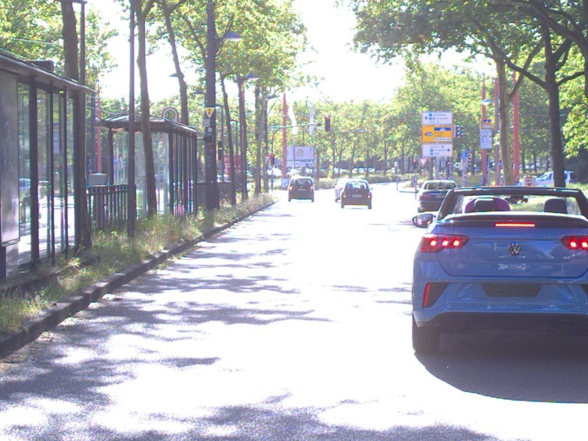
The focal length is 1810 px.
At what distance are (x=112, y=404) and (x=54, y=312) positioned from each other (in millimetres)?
5963

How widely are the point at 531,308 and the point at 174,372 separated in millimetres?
2910

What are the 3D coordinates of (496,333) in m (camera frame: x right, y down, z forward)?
(1.65, 0.92, 14.71)

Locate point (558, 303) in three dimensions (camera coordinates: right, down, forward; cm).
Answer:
(211, 66, 1440)

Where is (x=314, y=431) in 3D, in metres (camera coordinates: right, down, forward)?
(0.12, 1.27, 10.94)

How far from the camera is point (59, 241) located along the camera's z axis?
74.1 ft

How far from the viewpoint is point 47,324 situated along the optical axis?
1670 cm

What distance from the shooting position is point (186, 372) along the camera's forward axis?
46.0ft

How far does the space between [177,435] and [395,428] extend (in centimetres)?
136

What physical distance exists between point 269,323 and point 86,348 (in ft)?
10.5

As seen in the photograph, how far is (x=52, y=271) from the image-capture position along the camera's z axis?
2132 centimetres

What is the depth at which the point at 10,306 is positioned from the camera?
1622cm

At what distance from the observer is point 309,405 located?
1217cm

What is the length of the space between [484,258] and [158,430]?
458 cm

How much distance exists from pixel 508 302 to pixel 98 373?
330 cm

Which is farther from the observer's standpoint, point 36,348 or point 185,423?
point 36,348

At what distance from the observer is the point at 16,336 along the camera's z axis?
15.1 metres

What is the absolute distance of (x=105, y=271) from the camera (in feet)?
75.5

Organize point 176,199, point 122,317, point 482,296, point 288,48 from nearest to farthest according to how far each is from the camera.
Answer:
point 482,296 → point 122,317 → point 176,199 → point 288,48

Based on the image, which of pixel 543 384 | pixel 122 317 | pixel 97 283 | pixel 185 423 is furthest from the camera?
pixel 97 283

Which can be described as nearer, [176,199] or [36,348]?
[36,348]

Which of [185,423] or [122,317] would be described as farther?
[122,317]

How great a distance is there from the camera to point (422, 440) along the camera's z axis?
10.6 m
